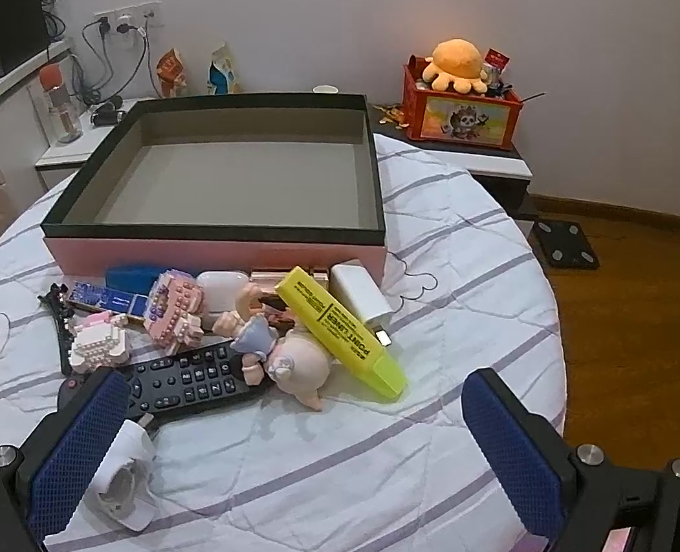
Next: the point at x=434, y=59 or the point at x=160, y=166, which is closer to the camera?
the point at x=160, y=166
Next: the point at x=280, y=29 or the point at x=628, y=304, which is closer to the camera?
the point at x=280, y=29
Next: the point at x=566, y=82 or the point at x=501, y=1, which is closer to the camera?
the point at x=501, y=1
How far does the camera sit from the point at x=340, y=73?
approx. 115.7 cm
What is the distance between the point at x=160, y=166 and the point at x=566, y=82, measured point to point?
approx. 135.9 cm
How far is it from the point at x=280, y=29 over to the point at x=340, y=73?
approx. 23.9 cm
